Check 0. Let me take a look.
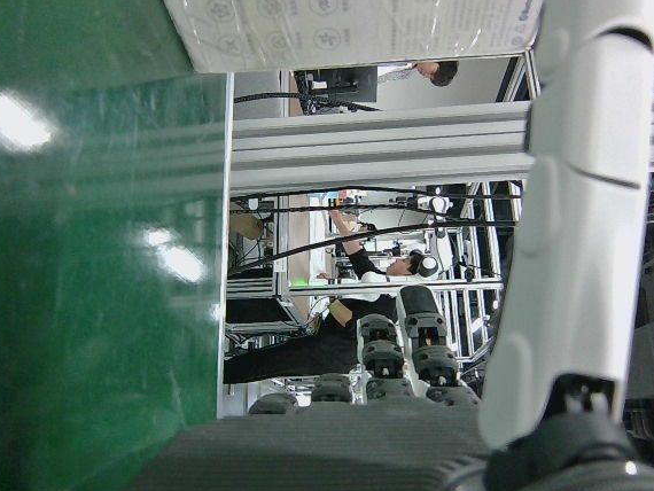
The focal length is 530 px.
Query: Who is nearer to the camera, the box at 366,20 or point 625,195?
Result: point 625,195
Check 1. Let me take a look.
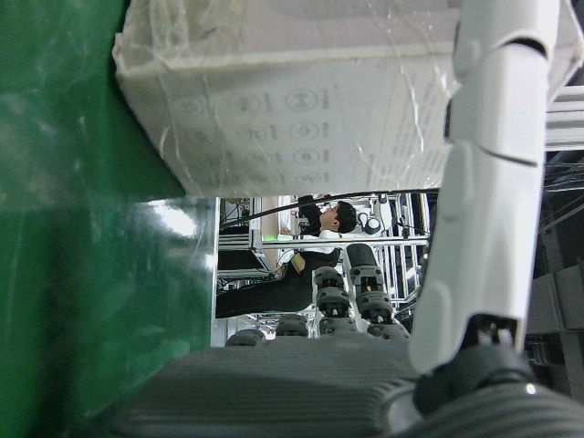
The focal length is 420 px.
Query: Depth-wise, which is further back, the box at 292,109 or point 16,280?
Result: box at 292,109
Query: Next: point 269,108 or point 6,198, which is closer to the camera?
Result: point 6,198
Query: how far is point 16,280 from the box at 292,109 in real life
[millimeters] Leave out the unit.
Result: 111
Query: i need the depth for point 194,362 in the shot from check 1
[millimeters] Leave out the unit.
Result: 99
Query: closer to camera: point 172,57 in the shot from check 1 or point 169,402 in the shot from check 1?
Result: point 169,402 in the shot from check 1
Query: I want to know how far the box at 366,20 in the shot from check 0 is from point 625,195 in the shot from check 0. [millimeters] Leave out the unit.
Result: 197
